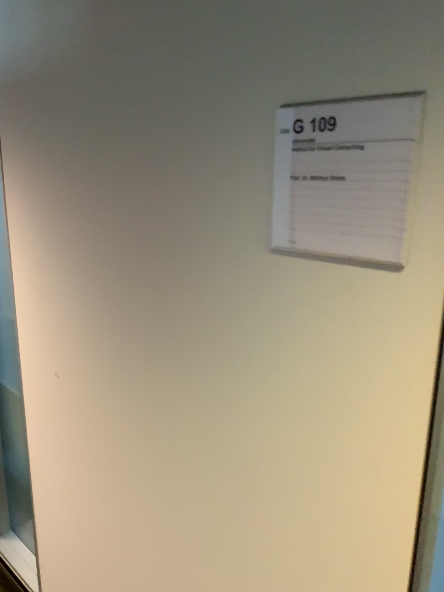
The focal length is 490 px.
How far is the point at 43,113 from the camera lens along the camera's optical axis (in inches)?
47.6

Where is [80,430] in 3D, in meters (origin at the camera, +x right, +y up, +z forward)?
(-0.39, -0.39, 1.35)

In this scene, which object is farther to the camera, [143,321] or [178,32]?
[143,321]

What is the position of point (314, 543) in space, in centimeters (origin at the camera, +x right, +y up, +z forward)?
(16, -43, 82)

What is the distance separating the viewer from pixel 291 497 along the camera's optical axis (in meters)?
0.85

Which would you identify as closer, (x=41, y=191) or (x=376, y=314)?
(x=376, y=314)

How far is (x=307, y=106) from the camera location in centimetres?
70

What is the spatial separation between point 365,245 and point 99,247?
0.67 metres

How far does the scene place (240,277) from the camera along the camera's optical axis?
847 millimetres

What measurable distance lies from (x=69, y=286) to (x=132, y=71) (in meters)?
0.56

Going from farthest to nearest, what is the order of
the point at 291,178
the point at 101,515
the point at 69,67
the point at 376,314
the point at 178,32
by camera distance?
the point at 101,515 → the point at 69,67 → the point at 178,32 → the point at 291,178 → the point at 376,314

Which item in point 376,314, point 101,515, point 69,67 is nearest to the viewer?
point 376,314

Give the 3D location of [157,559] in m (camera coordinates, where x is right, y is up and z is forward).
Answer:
(-0.15, -0.66, 1.18)

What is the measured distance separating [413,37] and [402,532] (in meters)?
0.67

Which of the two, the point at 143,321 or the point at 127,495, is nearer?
the point at 143,321

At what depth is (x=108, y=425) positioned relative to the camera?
1240mm

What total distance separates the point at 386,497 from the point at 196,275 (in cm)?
49

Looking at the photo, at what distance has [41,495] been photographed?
1.61 metres

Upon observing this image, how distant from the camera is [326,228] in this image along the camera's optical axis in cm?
71

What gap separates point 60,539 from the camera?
5.12ft

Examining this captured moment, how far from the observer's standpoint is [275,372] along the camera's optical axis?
83 cm

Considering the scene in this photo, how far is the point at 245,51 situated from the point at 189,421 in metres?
0.70

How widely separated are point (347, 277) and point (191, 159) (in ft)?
1.20
